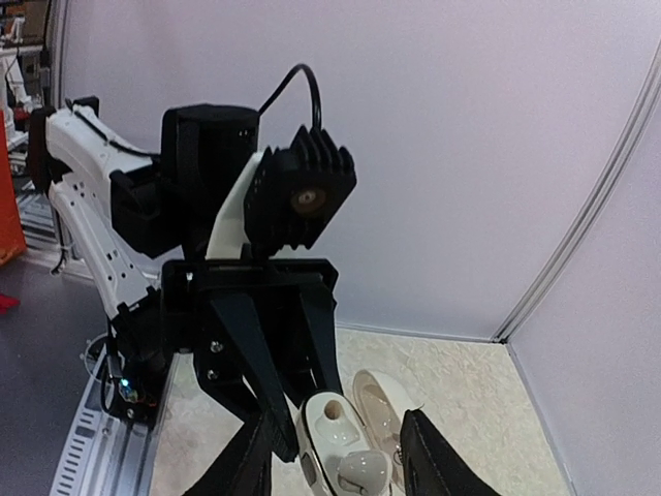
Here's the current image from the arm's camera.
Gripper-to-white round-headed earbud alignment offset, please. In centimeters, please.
0.9 centimetres to the right, then 2.2 centimetres down
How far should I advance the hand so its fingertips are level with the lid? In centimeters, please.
roughly 2.3 centimetres
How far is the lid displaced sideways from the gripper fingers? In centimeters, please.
1.7 centimetres to the right
